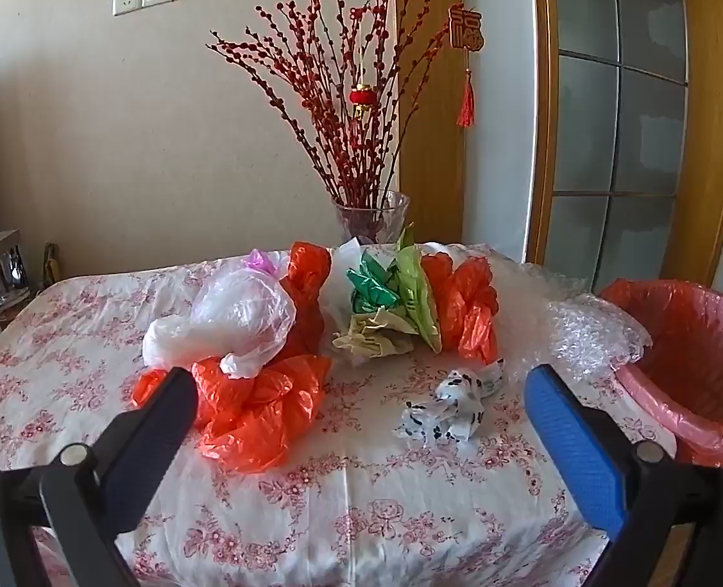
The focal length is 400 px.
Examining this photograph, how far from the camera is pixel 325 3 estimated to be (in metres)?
0.702

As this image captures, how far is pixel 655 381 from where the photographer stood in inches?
17.44

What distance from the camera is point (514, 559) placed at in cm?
20.9

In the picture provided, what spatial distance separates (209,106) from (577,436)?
94.5 cm

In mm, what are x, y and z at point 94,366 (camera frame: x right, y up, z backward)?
(-267, -79, -326)

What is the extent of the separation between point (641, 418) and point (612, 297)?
172 millimetres

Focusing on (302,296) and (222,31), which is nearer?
(302,296)

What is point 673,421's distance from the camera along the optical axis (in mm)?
231

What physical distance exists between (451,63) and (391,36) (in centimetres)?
15.1

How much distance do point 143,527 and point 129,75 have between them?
959 millimetres

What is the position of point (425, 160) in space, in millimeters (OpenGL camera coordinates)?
(150, 311, -882)

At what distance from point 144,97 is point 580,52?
54.54 inches

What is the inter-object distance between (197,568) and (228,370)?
135mm

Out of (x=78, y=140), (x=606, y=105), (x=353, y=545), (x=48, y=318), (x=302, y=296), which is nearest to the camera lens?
(x=353, y=545)

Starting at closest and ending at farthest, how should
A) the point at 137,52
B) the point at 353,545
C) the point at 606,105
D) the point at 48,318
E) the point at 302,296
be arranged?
the point at 353,545 < the point at 302,296 < the point at 48,318 < the point at 137,52 < the point at 606,105

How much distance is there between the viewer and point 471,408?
0.253 m

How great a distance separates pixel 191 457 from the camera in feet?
0.800

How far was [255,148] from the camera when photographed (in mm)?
858

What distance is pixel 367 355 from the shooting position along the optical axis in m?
0.307

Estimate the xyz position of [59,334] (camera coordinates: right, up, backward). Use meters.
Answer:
(-0.359, -0.057, -0.368)

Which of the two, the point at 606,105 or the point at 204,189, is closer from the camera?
the point at 204,189

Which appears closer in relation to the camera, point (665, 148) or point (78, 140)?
point (78, 140)

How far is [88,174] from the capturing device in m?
0.828
